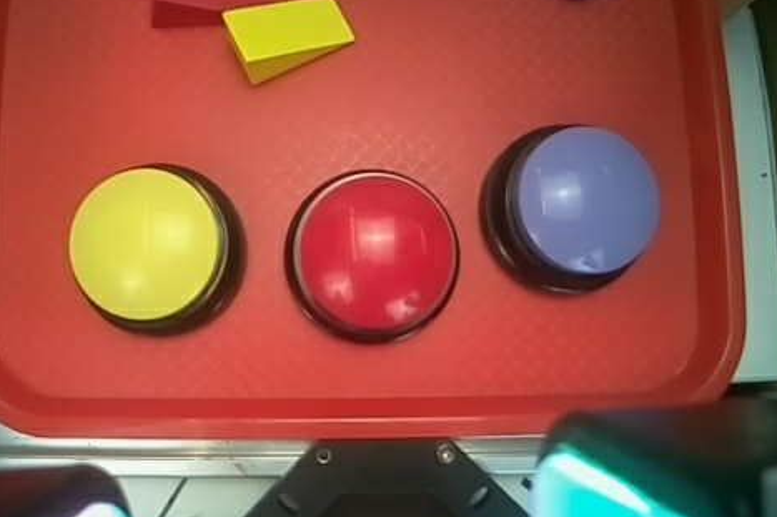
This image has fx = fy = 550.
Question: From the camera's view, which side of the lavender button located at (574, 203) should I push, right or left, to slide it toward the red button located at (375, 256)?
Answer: right

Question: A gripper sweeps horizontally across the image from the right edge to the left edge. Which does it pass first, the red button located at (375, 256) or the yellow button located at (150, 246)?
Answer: the red button

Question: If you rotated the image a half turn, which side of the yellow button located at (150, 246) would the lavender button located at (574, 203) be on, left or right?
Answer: left

